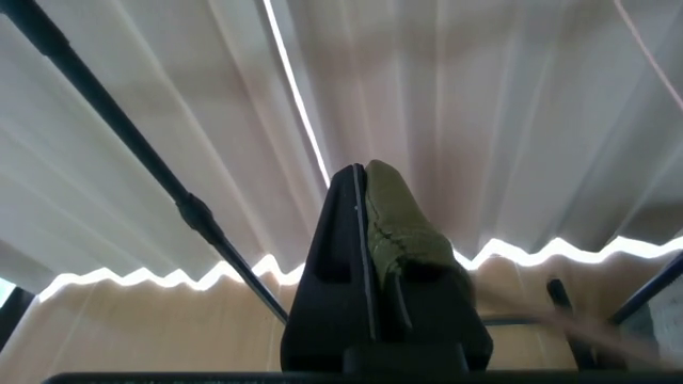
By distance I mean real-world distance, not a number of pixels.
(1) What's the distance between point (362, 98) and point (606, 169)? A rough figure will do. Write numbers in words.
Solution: fifty-nine centimetres
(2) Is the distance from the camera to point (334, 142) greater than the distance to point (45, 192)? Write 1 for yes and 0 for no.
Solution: 0
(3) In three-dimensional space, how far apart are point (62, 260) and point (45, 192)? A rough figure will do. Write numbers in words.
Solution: forty-five centimetres
